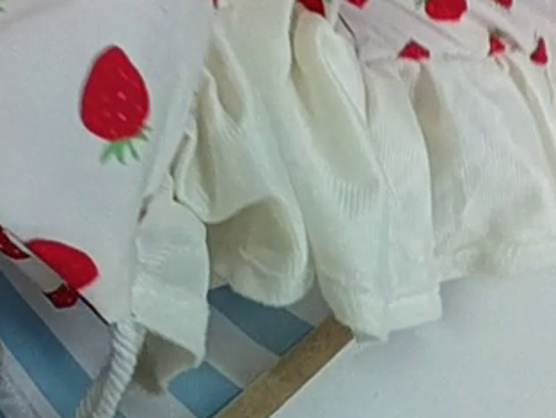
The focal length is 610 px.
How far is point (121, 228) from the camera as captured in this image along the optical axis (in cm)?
12.1

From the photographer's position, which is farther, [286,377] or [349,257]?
[286,377]

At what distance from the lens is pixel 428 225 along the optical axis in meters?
0.190

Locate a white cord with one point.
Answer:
(98, 417)

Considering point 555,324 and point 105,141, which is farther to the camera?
point 555,324

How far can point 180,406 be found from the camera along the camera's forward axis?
0.717 feet

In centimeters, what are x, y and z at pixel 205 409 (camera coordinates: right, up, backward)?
(-2.7, -7.5, -21.7)

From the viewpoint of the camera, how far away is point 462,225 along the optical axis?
20.1cm

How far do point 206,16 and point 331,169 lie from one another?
5.2 cm

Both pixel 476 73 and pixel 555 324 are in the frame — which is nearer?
pixel 476 73

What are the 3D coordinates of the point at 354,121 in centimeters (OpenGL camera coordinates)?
(2.0, 2.3, -15.9)

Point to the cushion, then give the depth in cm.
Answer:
[73, 34], 11.1 cm

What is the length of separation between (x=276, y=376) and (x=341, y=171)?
81 mm

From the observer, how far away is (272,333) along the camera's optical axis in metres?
0.239

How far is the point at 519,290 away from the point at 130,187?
0.916 ft

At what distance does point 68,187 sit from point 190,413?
131mm

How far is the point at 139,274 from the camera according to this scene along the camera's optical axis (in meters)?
0.138

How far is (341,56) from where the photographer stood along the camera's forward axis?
16.2 centimetres

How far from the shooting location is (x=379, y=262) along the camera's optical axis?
170mm
